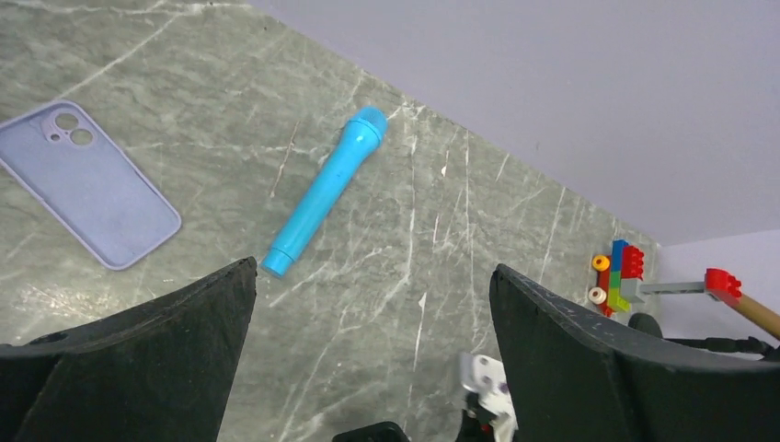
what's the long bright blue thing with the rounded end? It looks like a toy microphone.
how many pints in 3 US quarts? 6 pints
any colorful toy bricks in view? Yes, there are some colorful toy bricks over at the right.
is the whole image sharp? Mostly, with some blur near the bottom
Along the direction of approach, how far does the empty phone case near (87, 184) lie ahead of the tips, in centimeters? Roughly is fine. 17 centimetres
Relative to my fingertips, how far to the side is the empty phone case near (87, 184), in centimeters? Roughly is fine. 27 centimetres to the left
